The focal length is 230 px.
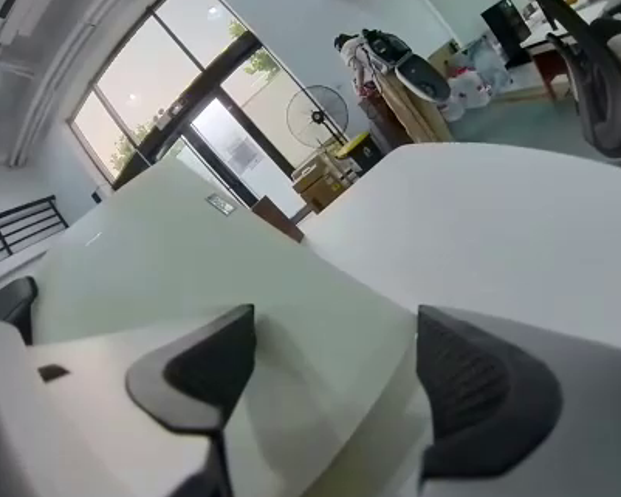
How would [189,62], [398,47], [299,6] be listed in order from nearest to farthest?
[398,47]
[299,6]
[189,62]

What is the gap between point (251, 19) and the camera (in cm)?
211.5

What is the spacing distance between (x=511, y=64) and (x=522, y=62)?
0.629 ft

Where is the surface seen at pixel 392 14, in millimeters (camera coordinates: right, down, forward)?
(1087, -3097, 2001)

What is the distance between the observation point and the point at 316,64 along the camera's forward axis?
7.835 ft

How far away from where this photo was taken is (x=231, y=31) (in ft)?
7.77

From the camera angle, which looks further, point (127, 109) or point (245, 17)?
point (127, 109)

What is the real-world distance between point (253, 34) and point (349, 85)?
64.01 inches

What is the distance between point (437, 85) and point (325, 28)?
2077 mm

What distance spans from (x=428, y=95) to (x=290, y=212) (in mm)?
2673

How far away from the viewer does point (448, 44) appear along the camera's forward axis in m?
2.08

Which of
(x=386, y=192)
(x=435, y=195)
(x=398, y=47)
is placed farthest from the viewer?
(x=398, y=47)

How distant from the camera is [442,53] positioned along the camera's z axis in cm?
213.2

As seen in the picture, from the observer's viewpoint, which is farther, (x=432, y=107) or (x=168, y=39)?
(x=168, y=39)

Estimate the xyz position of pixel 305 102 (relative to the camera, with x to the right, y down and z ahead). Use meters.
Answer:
(-0.089, -1.868, 2.620)

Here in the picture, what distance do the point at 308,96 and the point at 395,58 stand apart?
1.62 metres

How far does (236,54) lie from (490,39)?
12.919ft

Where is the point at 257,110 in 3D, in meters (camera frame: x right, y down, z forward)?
(-0.806, -1.949, 2.937)

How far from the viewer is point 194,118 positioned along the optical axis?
2961 mm

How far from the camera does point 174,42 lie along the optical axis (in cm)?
239.5

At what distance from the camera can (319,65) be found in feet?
7.86

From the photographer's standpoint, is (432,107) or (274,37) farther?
(274,37)

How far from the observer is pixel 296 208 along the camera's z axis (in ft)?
11.76
